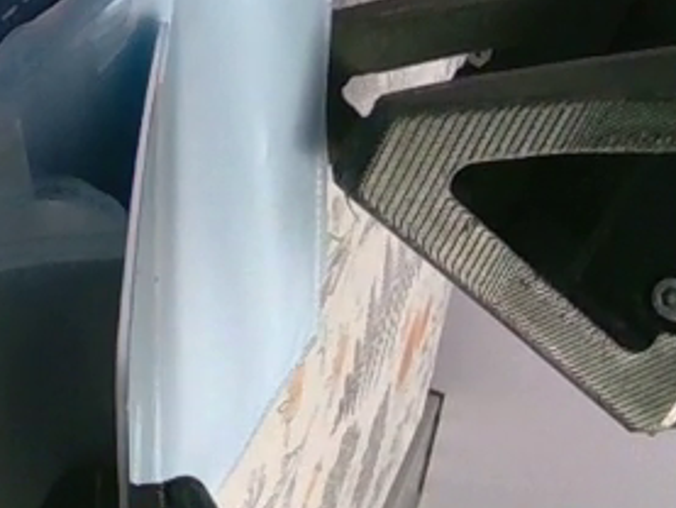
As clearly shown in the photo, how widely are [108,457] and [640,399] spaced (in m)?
0.113

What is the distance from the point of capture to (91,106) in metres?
0.103

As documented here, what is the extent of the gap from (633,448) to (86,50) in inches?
28.24

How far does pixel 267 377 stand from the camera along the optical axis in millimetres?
156

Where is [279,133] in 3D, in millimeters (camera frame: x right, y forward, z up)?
(-8, 146, 17)

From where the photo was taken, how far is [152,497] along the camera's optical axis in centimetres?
8.7

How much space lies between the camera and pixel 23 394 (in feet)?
0.312

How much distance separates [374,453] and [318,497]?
0.431ft

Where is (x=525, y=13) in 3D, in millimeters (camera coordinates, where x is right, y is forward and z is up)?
(33, 198, 44)

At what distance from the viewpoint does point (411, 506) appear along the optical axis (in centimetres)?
74.6

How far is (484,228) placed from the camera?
165 millimetres

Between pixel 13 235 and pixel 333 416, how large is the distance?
276 millimetres

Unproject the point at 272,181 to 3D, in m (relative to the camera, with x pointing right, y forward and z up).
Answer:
(-0.010, 0.147, 0.010)

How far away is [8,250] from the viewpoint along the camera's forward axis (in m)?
0.089

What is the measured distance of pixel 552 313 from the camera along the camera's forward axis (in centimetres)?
17.9

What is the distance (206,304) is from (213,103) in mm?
26

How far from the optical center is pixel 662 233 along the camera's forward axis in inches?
7.35
